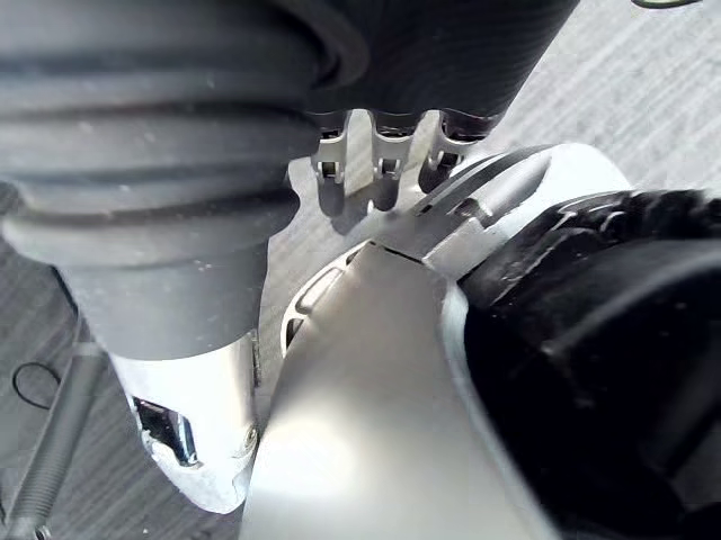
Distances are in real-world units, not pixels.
- point-to-point distance point (x=649, y=468)–point (x=460, y=96): 0.08 m
- real distance point (x=674, y=144) to point (x=554, y=113): 0.19 m
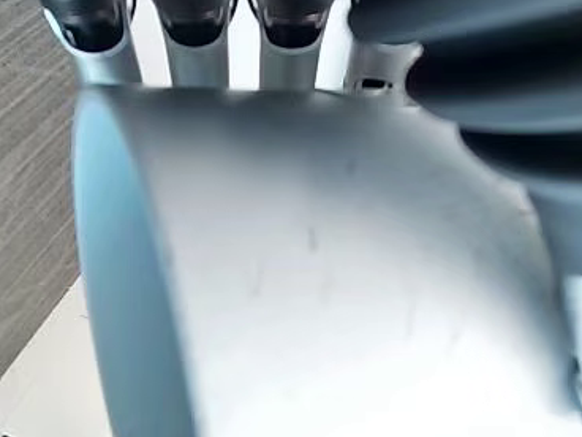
- point-to-point distance point (x=228, y=225)–point (x=540, y=214): 0.04 m
- real distance point (x=277, y=268) to point (x=400, y=287): 0.02 m
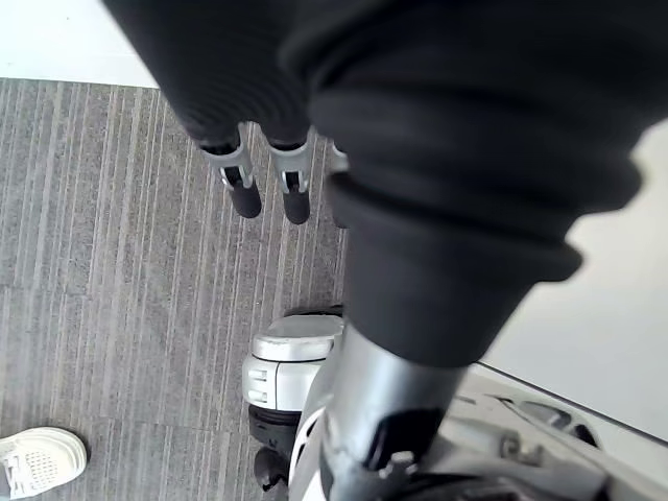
- point-to-point distance point (x=653, y=378)–point (x=150, y=52): 0.30 m
- real distance point (x=409, y=237) to point (x=147, y=471): 0.81 m
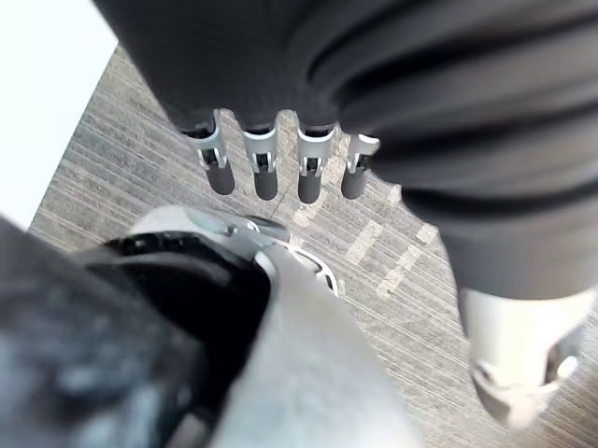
- point-to-point distance point (x=364, y=331)–point (x=327, y=68): 0.69 m
- real distance point (x=494, y=403) to point (x=132, y=59): 0.18 m
